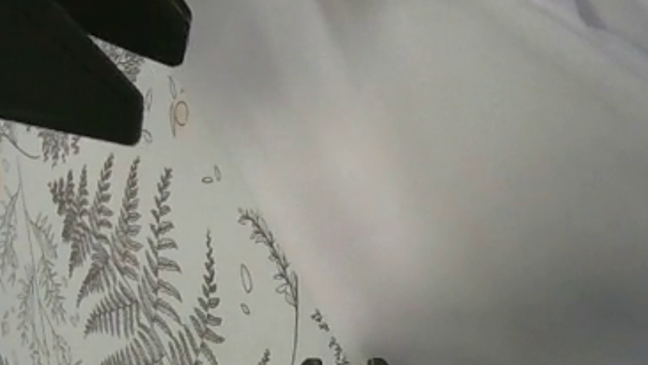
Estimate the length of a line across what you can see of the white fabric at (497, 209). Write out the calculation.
Actual span: about 9.1 cm
Endpoints: (365, 351), (640, 58)
Apparent span = sqrt((640 - 365)^2 + (351 - 58)^2) = 402 px
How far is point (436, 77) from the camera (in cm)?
15.4
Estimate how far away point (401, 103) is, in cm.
16.1
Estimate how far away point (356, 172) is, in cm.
17.3
